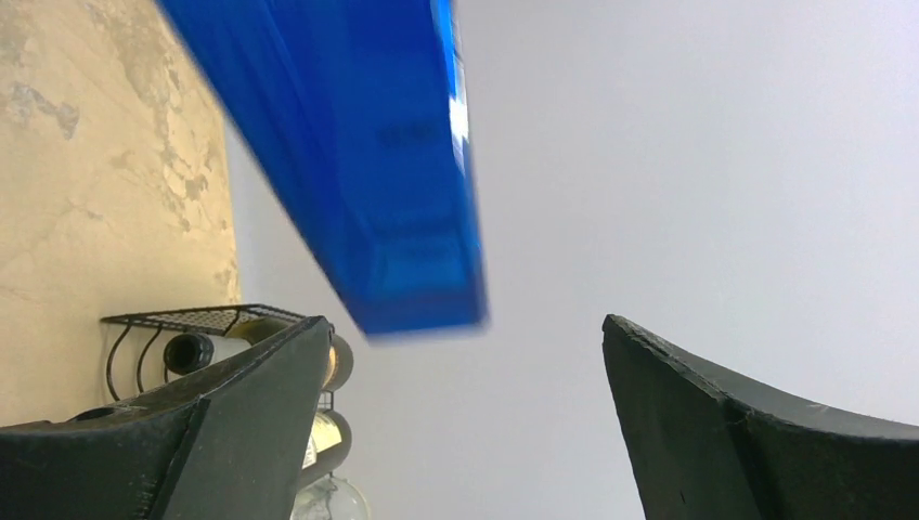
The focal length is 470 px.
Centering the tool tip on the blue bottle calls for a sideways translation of 1.0 in left.
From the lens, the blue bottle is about 3.8 in away.
